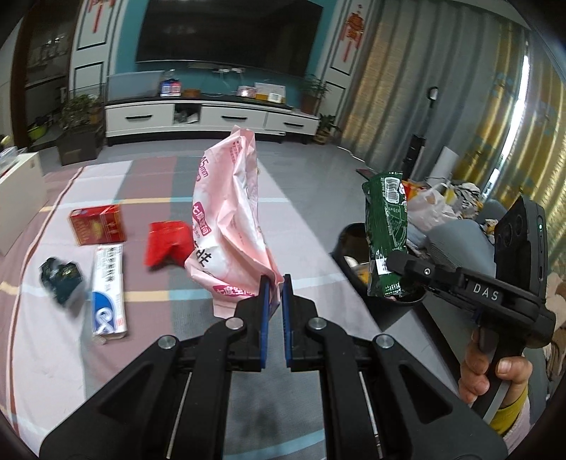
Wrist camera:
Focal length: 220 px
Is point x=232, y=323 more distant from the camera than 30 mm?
Yep.
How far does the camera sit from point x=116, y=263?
About 224 mm.
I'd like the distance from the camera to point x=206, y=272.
About 128 mm.
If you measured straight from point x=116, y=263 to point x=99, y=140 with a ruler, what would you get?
About 1670 mm.
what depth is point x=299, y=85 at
About 1964 mm.
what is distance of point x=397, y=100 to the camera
About 1711 mm.
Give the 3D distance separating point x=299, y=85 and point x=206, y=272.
About 2415 mm.
